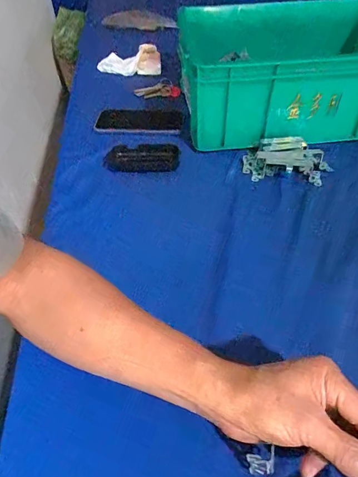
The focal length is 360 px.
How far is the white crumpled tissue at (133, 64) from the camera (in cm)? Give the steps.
Endpoints: (97, 65), (161, 63)
Real size ≈ 15.2 cm
Size in the image = sqrt((161 - 97)^2 + (65 - 63)^2) = 64 px
Distance from the camera = focal length * real size / size in the image = 360 * 15.2 / 64 = 85.5 cm
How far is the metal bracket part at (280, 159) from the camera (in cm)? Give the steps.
Endpoints: (242, 163), (333, 170)
Real size ≈ 14.5 cm
Size in the image = sqrt((333 - 242)^2 + (170 - 163)^2) = 91 px
Distance from the camera = focal length * real size / size in the image = 360 * 14.5 / 91 = 57.4 cm
